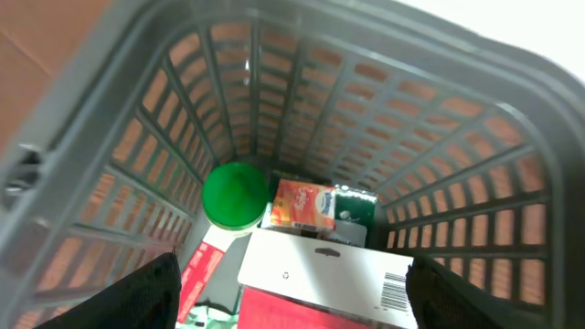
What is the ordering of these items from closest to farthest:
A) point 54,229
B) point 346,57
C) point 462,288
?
point 462,288
point 54,229
point 346,57

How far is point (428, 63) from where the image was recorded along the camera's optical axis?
0.195 meters

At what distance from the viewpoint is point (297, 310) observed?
291 mm

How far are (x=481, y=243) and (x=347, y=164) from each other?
0.460 ft

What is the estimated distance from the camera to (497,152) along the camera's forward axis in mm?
216

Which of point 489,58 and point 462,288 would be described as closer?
point 462,288

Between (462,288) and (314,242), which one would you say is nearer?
(462,288)

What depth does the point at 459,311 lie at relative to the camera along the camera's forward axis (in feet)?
0.223

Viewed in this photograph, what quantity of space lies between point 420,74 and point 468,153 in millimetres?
83

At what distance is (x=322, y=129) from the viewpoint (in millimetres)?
281

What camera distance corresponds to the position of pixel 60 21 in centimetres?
38.2

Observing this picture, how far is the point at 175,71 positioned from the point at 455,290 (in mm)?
210

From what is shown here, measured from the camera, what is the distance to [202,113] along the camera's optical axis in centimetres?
26.1

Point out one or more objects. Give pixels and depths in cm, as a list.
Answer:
- barcode (395, 291): 27.5 cm
- green-capped bottle (235, 194): 28.6 cm
- orange carton (302, 203): 33.8 cm

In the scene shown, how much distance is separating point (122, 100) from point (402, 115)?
0.647ft

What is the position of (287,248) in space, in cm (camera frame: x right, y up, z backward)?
(-0.8, -9.1, -31.6)

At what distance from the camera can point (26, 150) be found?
0.129m

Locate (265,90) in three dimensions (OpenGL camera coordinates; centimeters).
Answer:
(-2.6, 6.3, -25.9)
